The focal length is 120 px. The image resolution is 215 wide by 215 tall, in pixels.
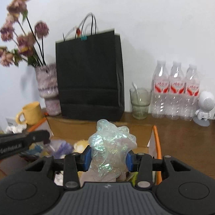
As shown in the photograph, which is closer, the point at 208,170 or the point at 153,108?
the point at 208,170

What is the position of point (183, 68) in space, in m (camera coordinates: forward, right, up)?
(0.404, 0.297, 0.163)

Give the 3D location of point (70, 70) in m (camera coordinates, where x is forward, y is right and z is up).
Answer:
(0.439, -0.139, 0.143)

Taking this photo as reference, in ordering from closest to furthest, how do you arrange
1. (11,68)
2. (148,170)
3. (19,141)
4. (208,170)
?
(148,170) → (19,141) → (208,170) → (11,68)

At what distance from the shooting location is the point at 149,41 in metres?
0.410

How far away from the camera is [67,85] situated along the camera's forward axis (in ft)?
1.527

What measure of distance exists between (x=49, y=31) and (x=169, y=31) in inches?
22.15

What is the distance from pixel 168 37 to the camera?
0.379 metres

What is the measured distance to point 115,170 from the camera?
0.381 ft

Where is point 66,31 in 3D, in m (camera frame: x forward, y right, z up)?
(0.487, -0.197, 0.372)

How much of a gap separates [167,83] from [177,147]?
0.231 m

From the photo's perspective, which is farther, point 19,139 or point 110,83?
point 110,83

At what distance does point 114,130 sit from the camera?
0.444ft

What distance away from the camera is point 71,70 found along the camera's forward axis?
1.440 feet

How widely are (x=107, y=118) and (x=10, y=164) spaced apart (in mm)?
378

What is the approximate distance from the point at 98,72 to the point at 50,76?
231mm

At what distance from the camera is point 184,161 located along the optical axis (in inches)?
9.63

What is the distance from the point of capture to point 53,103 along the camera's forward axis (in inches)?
21.26

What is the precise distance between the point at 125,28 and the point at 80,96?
1.084ft

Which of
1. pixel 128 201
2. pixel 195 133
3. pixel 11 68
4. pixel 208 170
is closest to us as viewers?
pixel 128 201

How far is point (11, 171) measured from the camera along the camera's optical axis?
233mm

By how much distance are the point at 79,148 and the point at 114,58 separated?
281mm

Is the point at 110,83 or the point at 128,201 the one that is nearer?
the point at 128,201
